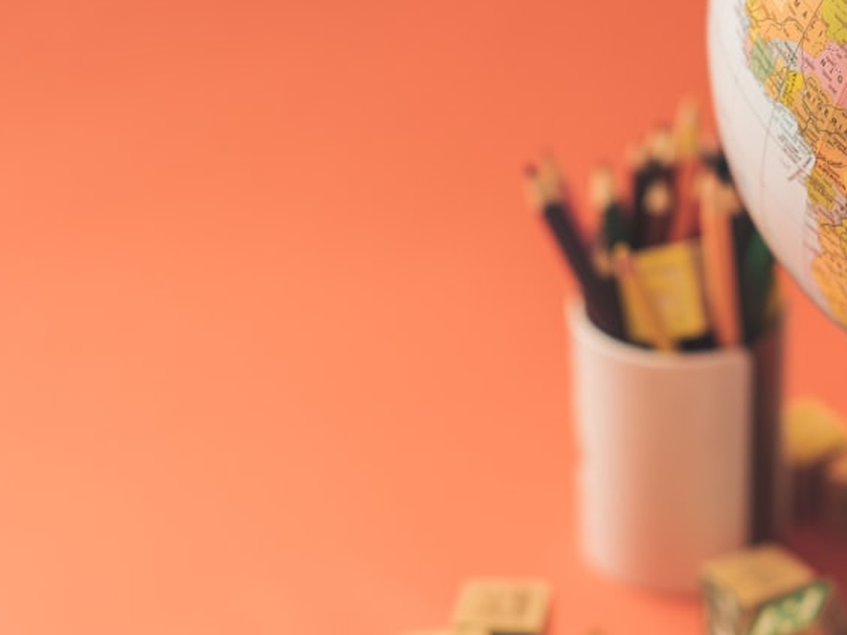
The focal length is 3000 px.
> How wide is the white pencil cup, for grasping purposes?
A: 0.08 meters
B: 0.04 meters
A
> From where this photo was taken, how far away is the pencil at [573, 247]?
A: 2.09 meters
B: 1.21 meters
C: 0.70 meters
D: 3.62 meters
B
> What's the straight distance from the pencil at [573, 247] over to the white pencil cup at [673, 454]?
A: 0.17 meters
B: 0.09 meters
B
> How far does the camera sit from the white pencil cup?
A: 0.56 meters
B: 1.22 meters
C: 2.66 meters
B
